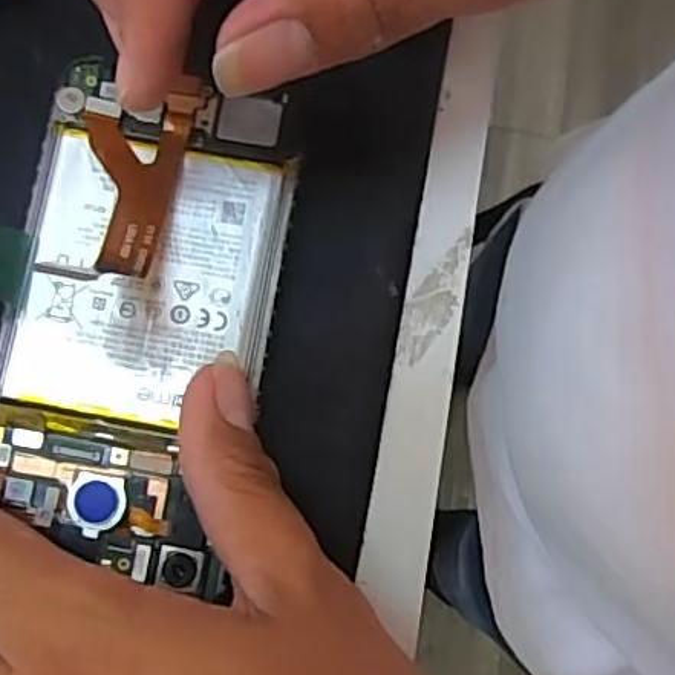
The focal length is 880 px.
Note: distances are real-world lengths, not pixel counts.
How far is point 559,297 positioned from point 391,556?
15.1 centimetres

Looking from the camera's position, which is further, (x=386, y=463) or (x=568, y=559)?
(x=568, y=559)

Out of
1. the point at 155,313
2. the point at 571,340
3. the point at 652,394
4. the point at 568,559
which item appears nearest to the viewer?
the point at 155,313

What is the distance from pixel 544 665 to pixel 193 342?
31.9 centimetres

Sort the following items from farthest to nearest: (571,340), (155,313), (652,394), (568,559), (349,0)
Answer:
1. (568,559)
2. (571,340)
3. (652,394)
4. (155,313)
5. (349,0)

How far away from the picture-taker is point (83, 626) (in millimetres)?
156

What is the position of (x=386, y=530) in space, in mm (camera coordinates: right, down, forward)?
(12, 51, 230)

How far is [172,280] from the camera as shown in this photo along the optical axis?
226 millimetres

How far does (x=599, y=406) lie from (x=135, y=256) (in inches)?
6.65

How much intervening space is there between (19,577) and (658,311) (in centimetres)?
19.0

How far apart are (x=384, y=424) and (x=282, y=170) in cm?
7.3

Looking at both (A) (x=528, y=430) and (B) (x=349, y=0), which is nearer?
(B) (x=349, y=0)

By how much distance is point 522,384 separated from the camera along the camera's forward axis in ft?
1.267

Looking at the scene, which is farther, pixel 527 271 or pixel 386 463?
pixel 527 271

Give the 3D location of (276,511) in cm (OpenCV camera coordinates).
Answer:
(-1.4, 3.9, 19.3)

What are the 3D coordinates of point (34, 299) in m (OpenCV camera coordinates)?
(-0.079, -0.010, 0.221)

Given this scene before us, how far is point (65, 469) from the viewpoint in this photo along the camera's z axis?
0.214 m

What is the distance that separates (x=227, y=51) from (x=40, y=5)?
9.2 centimetres

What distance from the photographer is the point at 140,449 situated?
21.9 centimetres

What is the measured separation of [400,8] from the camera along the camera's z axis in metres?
0.188

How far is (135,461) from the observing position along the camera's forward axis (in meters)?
0.219

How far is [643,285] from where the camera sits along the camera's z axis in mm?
271

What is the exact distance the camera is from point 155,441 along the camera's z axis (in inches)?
8.66
